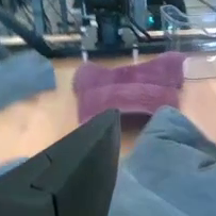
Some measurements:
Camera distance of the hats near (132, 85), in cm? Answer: Approximately 49.1 cm.
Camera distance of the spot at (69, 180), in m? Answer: Looks like 0.068 m.
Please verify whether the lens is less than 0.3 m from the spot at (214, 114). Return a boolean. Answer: False
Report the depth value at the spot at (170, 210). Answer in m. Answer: Approximately 0.305 m.
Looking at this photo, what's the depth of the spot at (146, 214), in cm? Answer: The depth is 30.9 cm.
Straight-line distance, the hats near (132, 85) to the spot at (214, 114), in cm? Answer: That's roughly 12.7 cm.
